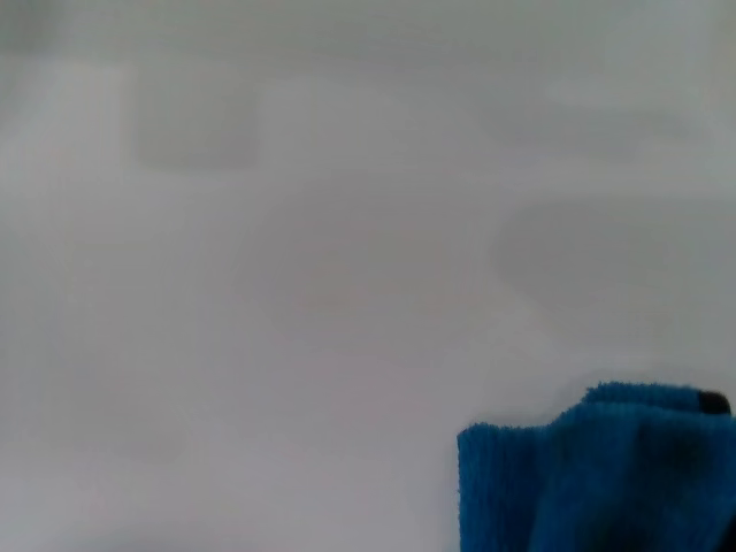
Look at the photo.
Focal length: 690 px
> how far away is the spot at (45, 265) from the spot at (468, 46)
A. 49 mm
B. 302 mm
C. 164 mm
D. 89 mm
C
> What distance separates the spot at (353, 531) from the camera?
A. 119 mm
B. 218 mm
B
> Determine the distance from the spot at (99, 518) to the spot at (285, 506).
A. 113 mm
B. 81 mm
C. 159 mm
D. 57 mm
D
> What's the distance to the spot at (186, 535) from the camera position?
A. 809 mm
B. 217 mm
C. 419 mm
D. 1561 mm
B
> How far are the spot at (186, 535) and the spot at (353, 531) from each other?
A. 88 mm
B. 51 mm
B
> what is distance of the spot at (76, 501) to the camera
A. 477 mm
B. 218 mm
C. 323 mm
B
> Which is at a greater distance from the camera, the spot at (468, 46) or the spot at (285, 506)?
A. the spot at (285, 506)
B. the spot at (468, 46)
B
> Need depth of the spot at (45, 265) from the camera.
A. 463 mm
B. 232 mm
B
